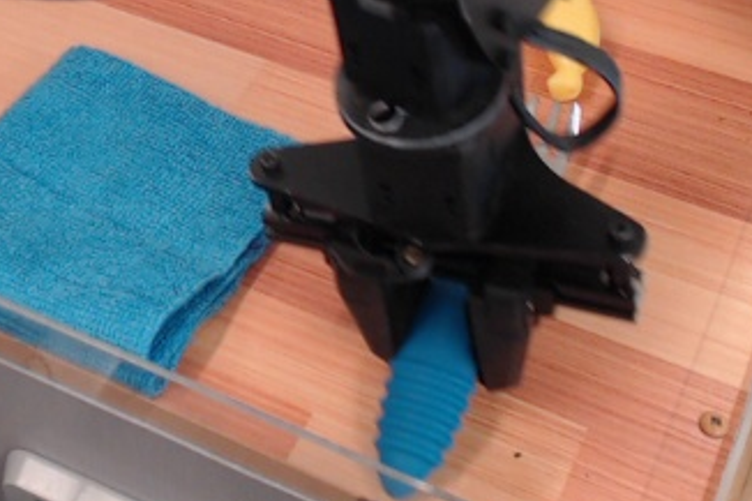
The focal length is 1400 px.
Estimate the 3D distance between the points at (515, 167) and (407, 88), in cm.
6.0
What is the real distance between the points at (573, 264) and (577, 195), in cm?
2.0
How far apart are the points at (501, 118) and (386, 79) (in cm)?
4.6
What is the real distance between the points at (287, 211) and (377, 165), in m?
0.054
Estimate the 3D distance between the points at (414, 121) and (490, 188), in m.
0.043
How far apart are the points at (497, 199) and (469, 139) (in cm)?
4.3
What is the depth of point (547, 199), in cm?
34.7
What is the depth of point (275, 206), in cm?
38.2
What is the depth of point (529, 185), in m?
0.351
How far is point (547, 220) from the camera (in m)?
0.343
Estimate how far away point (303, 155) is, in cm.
37.1
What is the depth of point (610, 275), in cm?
34.5
